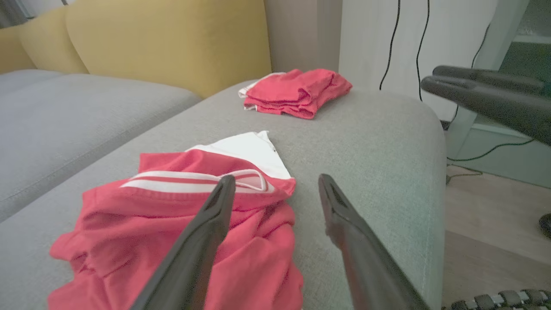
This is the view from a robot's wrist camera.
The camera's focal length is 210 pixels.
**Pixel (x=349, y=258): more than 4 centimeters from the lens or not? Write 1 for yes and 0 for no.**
1

